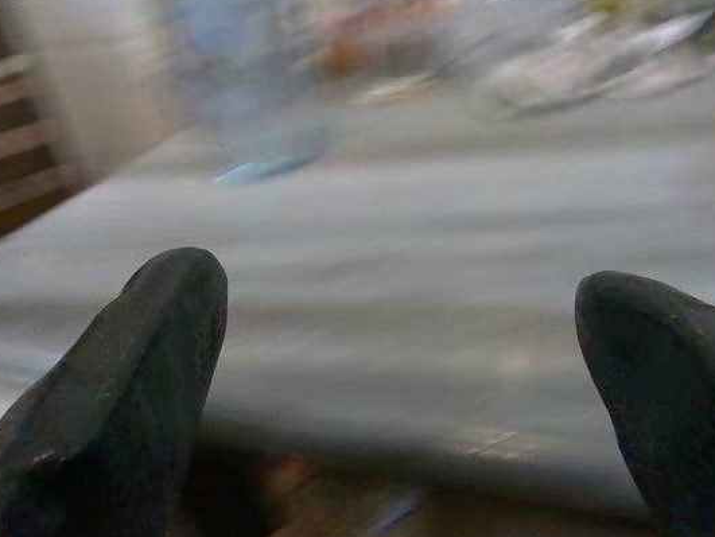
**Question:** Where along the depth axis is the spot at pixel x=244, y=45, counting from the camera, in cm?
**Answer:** about 31.7 cm

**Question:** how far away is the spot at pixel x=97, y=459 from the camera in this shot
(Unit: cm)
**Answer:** about 5.9 cm

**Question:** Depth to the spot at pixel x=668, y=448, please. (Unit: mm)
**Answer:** about 75 mm

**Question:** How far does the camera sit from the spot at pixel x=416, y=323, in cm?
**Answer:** about 20.6 cm

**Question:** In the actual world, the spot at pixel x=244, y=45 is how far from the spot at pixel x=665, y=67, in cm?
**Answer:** about 29.9 cm

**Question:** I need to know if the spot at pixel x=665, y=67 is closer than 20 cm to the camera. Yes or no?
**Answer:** no

